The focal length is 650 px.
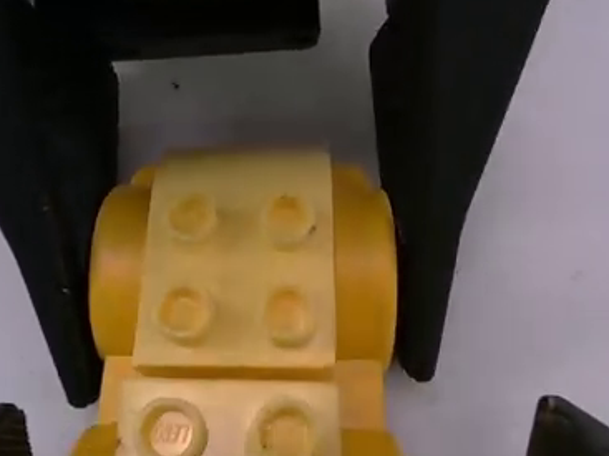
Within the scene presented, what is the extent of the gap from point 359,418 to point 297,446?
1.6 centimetres

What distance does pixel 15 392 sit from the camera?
13.6 cm

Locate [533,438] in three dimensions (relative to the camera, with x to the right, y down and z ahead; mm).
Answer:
(33, 30, 97)

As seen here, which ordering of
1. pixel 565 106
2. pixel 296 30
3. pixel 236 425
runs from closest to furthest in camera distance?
pixel 236 425
pixel 296 30
pixel 565 106

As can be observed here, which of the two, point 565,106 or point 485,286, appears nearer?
point 485,286

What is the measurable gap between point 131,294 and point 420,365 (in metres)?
0.058

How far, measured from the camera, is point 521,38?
0.321 ft

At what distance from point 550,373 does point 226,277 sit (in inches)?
2.99

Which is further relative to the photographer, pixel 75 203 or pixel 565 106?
pixel 565 106

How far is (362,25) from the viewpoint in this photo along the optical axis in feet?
0.585

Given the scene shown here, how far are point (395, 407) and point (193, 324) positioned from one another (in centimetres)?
5.4

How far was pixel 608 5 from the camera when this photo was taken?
0.600 feet

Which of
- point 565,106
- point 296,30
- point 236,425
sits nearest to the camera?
point 236,425

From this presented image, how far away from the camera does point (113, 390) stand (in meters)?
0.108

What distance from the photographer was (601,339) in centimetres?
14.3

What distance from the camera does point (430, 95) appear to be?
102mm

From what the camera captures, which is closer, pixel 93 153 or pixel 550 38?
pixel 93 153

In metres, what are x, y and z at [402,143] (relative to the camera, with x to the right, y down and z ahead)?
(0.017, -0.014, 0.112)

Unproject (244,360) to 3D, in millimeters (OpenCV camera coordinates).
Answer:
(-9, 20, 100)

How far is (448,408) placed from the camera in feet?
0.448

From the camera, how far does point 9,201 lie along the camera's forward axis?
0.104 m

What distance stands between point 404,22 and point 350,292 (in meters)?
0.046

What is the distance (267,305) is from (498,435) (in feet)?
0.202
